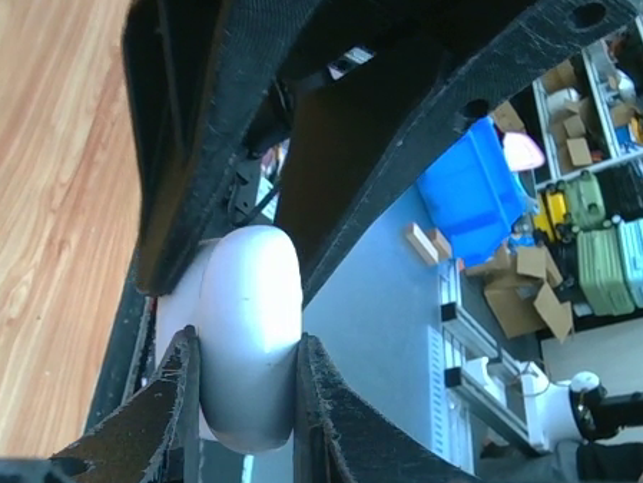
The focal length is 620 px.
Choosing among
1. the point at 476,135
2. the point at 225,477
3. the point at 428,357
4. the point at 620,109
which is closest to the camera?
the point at 225,477

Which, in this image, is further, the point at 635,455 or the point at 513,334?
the point at 513,334

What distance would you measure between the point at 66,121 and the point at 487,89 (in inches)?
15.73

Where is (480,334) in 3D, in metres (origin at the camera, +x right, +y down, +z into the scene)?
(0.251, 0.151, 1.015)

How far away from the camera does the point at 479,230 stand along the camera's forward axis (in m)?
1.02

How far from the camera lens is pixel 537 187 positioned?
4499mm

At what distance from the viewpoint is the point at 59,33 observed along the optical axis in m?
0.50

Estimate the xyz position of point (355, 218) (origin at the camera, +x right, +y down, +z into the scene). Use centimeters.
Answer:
(0.9, -0.6, 16.8)

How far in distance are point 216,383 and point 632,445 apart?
1.08 meters

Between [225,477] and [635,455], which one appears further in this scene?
[635,455]

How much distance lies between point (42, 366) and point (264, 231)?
12.17 inches

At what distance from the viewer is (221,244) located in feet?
0.46

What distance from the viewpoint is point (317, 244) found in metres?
0.17

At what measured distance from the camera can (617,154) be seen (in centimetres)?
438.6

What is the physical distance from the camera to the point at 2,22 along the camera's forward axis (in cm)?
45.1

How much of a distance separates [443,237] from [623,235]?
3.54m

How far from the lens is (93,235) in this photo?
18.05 inches

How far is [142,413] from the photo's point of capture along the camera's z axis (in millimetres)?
94

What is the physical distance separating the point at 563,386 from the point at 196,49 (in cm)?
107.5

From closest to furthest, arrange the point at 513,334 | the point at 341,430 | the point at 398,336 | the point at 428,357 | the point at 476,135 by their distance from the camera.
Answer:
the point at 341,430 → the point at 398,336 → the point at 428,357 → the point at 476,135 → the point at 513,334

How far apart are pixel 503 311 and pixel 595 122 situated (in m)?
1.79

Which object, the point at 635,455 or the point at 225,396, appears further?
the point at 635,455

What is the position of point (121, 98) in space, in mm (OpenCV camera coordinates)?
(-176, -125, 533)
